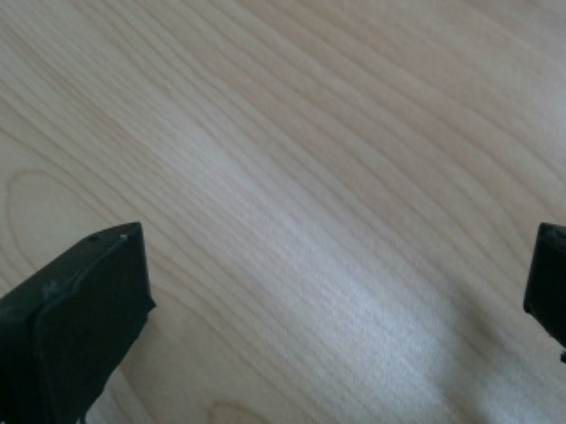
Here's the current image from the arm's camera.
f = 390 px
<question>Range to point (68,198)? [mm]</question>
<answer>130</answer>
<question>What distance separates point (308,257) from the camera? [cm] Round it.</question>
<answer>12</answer>
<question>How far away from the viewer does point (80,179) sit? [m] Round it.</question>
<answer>0.13</answer>
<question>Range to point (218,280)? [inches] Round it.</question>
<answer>5</answer>
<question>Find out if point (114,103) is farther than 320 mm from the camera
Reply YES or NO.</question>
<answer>NO.</answer>
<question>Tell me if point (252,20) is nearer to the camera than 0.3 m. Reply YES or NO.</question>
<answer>YES.</answer>
